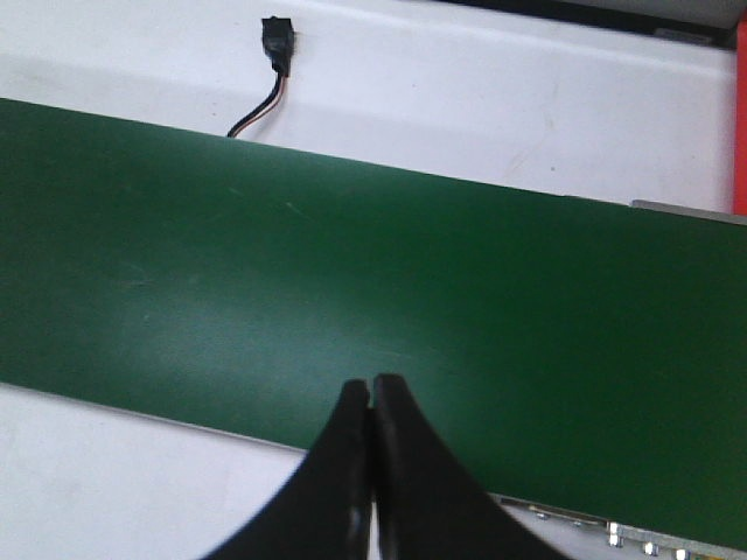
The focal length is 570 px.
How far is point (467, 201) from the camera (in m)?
0.289
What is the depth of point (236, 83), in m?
0.398
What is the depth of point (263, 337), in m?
0.271
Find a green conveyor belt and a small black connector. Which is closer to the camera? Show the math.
Green conveyor belt: pixel (201, 279), depth: about 28.1 cm
Small black connector: pixel (278, 35), depth: about 39.2 cm
Compare the depths: 28.1 < 39.2
Closer: green conveyor belt
